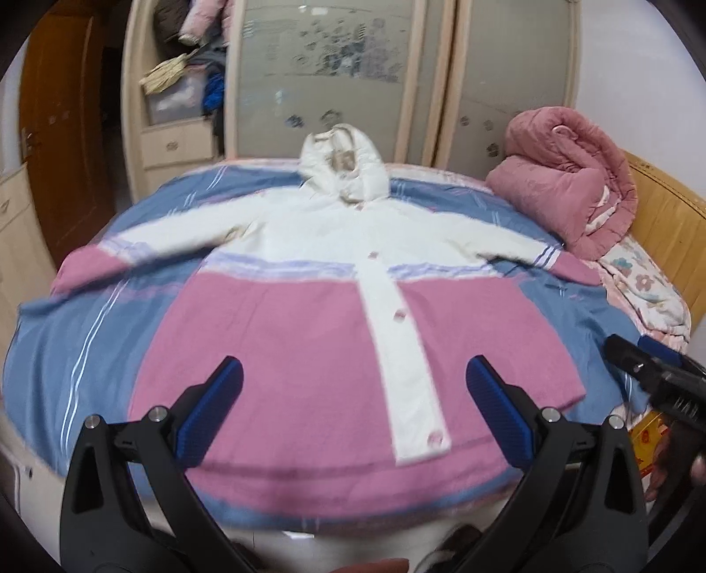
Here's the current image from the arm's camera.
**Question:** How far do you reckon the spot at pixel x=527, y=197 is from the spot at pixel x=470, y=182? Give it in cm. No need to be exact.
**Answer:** About 34 cm.

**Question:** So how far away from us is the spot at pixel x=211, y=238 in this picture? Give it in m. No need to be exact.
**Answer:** Around 0.41 m.

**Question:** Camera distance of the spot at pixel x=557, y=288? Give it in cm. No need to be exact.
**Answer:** The depth is 47 cm.

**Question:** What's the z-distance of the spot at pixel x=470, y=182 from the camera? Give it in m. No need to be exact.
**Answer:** Estimated at 1.12 m.

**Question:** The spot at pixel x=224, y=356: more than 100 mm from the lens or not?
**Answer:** Yes

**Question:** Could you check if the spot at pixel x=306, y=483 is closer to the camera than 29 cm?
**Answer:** Yes

